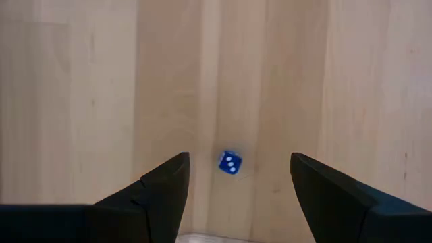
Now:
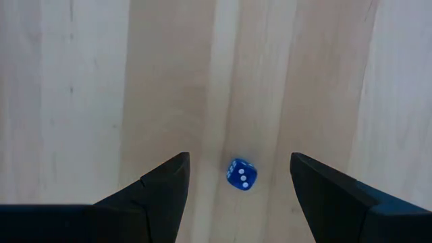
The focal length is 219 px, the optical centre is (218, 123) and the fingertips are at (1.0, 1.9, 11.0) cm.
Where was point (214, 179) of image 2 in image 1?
[209, 167]
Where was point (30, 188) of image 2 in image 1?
[62, 181]
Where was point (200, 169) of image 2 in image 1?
[197, 161]
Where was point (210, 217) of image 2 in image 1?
[207, 199]
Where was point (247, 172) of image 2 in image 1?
[234, 160]
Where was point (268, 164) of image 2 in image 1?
[252, 153]
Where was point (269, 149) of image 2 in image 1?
[251, 141]
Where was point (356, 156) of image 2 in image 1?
[322, 145]
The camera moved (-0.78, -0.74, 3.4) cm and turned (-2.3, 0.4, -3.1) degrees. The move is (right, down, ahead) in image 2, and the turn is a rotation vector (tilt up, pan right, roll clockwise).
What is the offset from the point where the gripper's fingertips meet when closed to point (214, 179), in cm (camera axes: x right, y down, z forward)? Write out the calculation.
Same point in image 1: (209, 167)
Lens distortion: small
Without the rotation = (209, 167) rotated by (2.3, -0.4, 3.1) degrees = (205, 157)
Disparity in y = 157 - 179 = -22 px
Pixels from centre = 157 - 123 = 34 px
Depth = (focal length * move down - pixels from centre * move ahead) / disparity = (219 * (-0.74) - 34 * 3.4) / (-22) = (-162.06 - 115.6) / (-22) = -277.66 / (-22) = 12.6 cm
Right of the camera = (x - centre x) * depth / focal length = (214 - 218) * 12.6 / 219 = -0.2 cm
Down from the camera = (y - centre y) * depth / focal length = (179 - 123) * 12.6 / 219 = 3.2 cm
Offset = (right, down, depth) - fingertips = (-0.2, 3.2, 12.6) - (1.0, 1.9, 11.0) = (-1.2, 1.3, 1.6) cm
Between the fingers? maybe
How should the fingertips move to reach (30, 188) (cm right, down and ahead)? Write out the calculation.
Same point in image 1: (62, 181)
Lens distortion: small
Without the rotation = (62, 181) rotated by (2.3, -0.4, 3.1) degrees = (58, 163)
Disparity in x = 58 - 30 = 28 px
Pixels from centre = 58 - 218 = -160 px
Depth = (focal length * move right - pixels from centre * move ahead) / disparity = (219 * (-0.78) - (-160) * 3.4) / 28 = (-170.82 - (-544)) / 28 = 373.18 / 28 = 13.3 cm
Right of the camera = (x - centre x) * depth / focal length = (30 - 218) * 13.3 / 219 = -11.4 cm
Down from the camera = (y - centre y) * depth / focal length = (188 - 123) * 13.3 / 219 = 3.9 cm
Offset = (right, down, depth) - fingertips = (-11.4, 3.9, 13.3) - (1.0, 1.9, 11.0) = (-12.4, 2.0, 2.3) cm
Between the fingers? no
